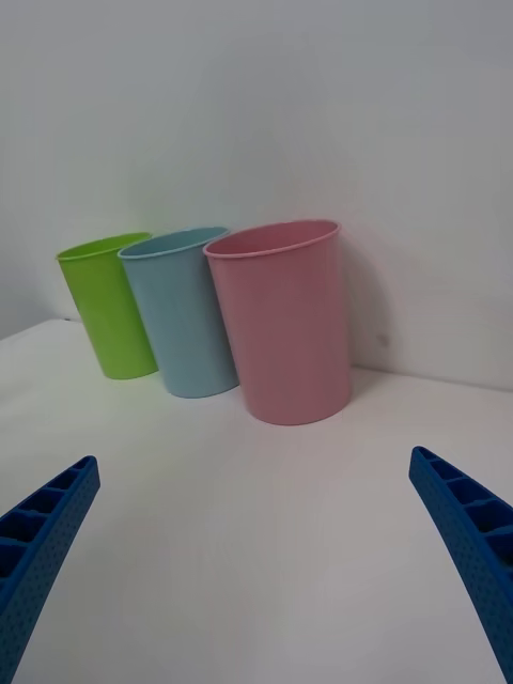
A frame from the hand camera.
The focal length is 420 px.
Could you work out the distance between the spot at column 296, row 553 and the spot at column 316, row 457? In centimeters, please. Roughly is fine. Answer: Estimated: 12 cm.
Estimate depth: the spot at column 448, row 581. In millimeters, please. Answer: The depth is 312 mm.
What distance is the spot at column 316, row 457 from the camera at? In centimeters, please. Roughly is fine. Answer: About 46 cm.
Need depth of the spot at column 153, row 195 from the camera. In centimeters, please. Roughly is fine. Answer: About 73 cm.
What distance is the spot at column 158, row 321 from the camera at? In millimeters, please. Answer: Estimated at 584 mm.
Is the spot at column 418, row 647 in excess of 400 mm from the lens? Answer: No.
